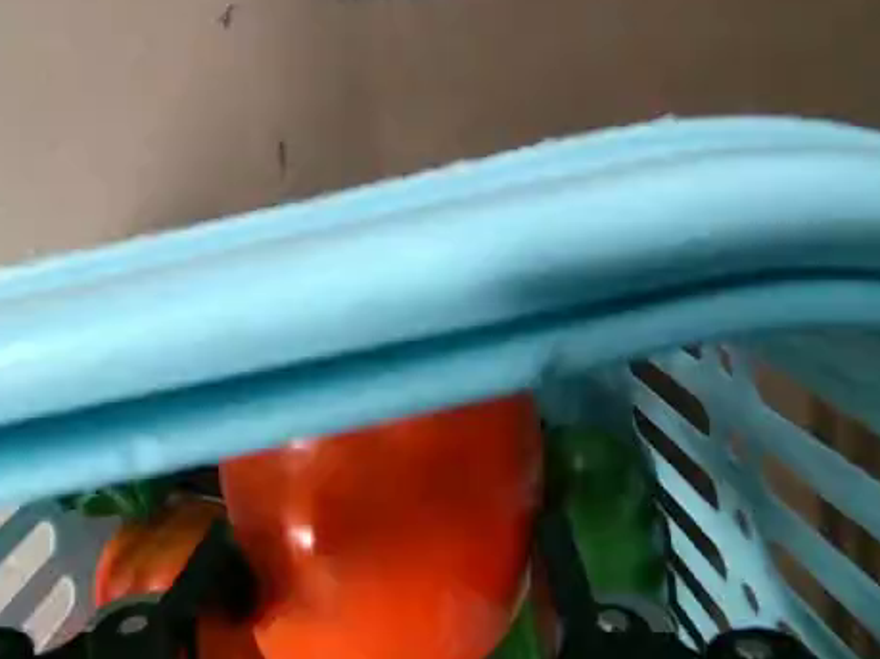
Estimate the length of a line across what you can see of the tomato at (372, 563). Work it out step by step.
Physical size ≈ 5.0 cm
Edges: (262, 587), (529, 531)
Apparent size = √((529 - 262)² + (587 - 531)²) = 273 px
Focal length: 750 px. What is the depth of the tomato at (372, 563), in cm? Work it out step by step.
Depth = focal length × physical size / apparent size = 750 × 5.0 / 273 = 13.7 cm
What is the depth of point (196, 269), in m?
0.049
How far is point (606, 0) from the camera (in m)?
0.187
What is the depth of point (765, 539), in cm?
13.2
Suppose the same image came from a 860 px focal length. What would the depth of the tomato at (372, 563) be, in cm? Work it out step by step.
Depth = focal length × physical size / apparent size = 860 × 5.0 / 273 = 15.8 cm
